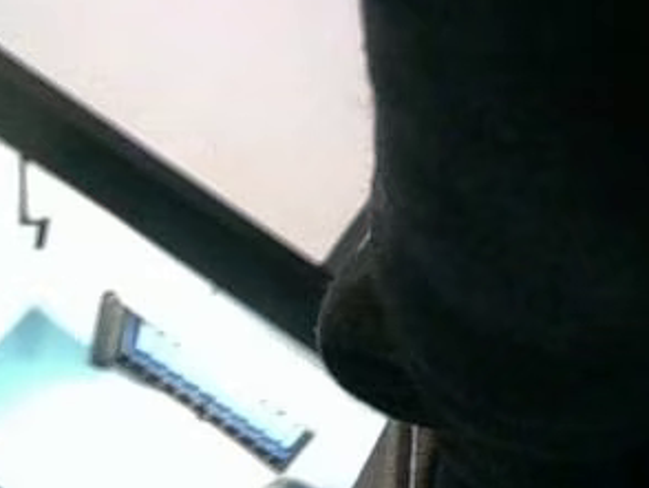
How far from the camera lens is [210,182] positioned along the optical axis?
102.9cm

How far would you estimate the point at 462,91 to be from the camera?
0.061 metres

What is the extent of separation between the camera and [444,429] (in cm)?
6.4

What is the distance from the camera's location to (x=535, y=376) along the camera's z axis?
0.191ft
